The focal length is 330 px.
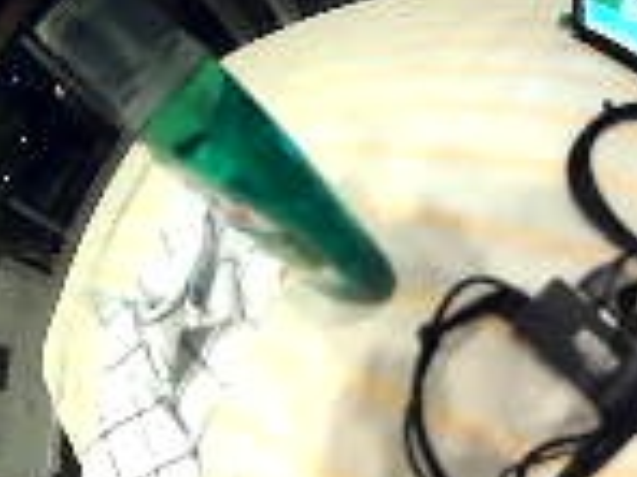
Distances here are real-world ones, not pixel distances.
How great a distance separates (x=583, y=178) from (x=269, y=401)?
0.279 metres

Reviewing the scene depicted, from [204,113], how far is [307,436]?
0.199m

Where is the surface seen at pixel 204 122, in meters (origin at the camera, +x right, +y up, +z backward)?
(-0.041, 0.043, -0.118)

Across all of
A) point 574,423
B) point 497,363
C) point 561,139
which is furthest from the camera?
point 561,139

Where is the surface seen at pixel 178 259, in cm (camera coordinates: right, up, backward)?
(-15.8, -1.7, -36.8)

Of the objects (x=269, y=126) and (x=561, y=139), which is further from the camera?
(x=561, y=139)

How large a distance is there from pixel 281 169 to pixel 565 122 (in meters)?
0.228

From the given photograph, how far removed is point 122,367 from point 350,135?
1.273 ft

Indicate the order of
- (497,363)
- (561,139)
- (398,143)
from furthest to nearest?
(398,143) → (561,139) → (497,363)

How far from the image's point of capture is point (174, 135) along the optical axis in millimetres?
117

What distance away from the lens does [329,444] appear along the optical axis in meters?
0.187

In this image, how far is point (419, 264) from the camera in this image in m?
0.218

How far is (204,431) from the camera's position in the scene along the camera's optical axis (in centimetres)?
25.6

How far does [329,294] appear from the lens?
0.739 ft

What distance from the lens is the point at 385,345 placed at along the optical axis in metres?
0.201

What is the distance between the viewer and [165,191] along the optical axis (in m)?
0.549

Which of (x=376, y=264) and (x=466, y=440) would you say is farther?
(x=376, y=264)

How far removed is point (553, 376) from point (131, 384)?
43.6 centimetres

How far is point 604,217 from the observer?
0.152 metres

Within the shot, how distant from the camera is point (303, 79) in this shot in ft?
1.590

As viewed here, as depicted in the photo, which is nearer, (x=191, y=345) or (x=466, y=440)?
(x=466, y=440)

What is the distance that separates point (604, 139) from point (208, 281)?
0.359 meters

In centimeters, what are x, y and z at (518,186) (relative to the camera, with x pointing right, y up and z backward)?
(13.6, 4.4, -20.7)
